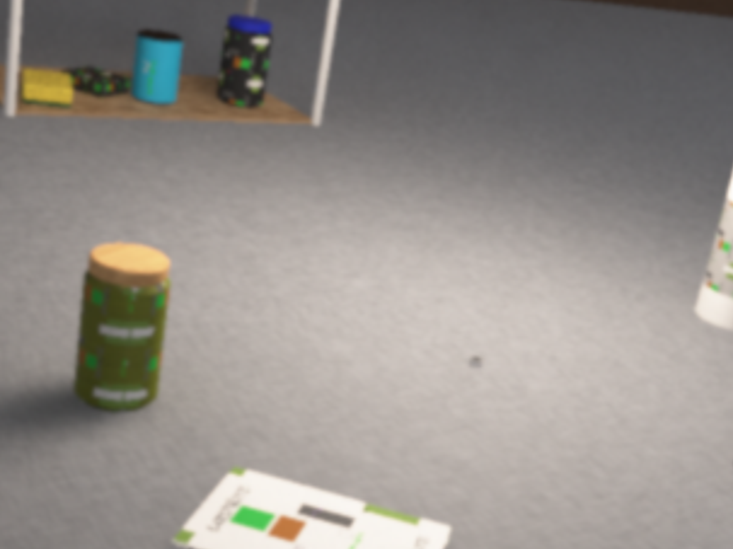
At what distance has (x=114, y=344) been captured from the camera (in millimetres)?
1034

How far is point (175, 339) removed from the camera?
4.010ft

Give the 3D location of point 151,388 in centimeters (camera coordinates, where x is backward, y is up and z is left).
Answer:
(-106.9, -9.8, 18.4)

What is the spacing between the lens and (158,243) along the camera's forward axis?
1472mm

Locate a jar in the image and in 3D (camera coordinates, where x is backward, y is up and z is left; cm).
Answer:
(122, 327), at (-103.0, -4.4, 20.0)

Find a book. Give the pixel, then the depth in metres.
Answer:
(315,545), 0.896 metres

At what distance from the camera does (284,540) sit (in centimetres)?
89.5

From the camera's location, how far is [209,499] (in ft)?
3.059

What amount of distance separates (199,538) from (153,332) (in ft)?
0.733

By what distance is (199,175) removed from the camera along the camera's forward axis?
69.27 inches

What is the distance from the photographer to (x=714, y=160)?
247.1 centimetres

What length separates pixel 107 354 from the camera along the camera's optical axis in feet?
3.405

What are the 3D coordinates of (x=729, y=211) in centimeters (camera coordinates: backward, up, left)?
(-150.6, 7.8, -44.7)

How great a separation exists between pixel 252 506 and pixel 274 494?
0.087ft
